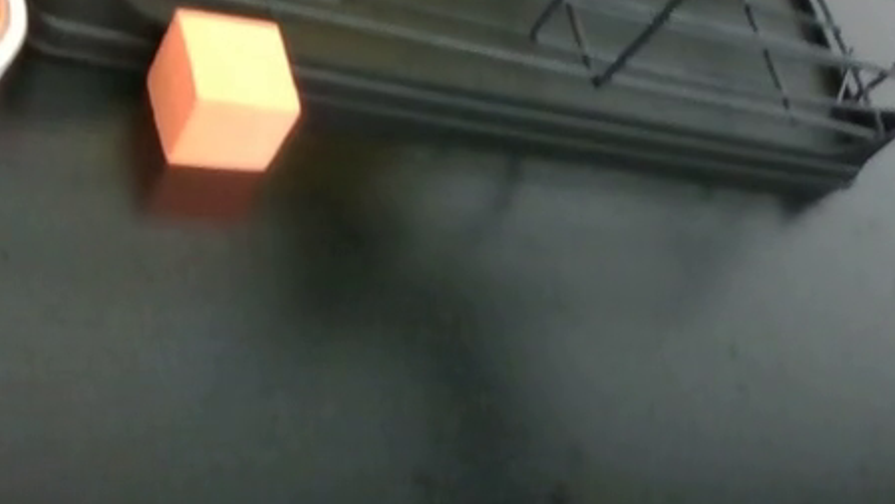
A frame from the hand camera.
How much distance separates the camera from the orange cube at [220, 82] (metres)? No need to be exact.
roughly 0.41 metres
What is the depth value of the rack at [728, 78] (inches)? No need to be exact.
roughly 25 inches
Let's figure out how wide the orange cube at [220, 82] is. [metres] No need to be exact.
roughly 0.06 metres
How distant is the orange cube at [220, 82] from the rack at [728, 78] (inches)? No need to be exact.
roughly 12 inches
